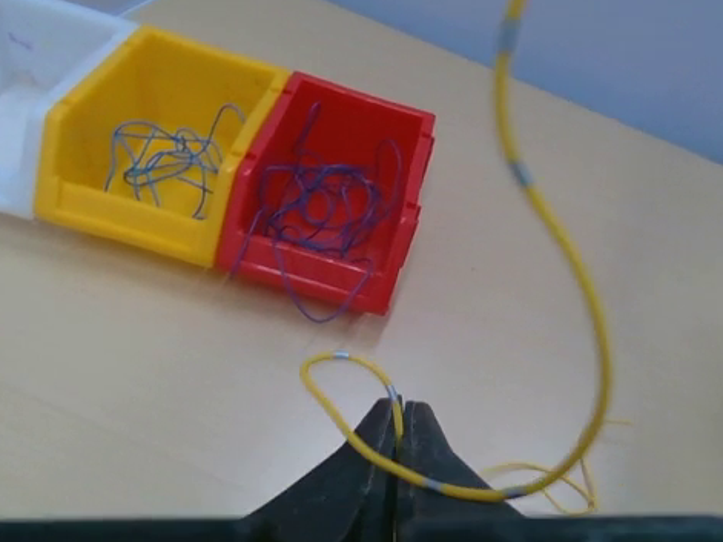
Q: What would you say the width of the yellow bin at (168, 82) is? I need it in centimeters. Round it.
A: 12 cm
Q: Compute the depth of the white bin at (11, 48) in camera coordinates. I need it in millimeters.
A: 474 mm
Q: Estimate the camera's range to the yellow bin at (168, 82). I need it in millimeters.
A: 477 mm
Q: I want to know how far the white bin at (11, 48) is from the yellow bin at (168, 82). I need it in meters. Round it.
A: 0.13 m
